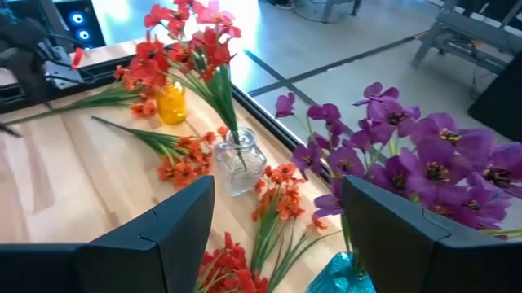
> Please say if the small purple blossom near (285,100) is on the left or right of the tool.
right
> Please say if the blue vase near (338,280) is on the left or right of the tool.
right
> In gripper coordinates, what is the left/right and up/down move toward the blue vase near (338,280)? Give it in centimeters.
7.5 cm right, 18.6 cm down
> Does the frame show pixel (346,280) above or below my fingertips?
below
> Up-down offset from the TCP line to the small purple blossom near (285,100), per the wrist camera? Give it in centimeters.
0.3 cm up
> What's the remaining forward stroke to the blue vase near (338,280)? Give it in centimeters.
12.2 cm
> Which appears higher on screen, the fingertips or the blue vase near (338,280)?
the fingertips
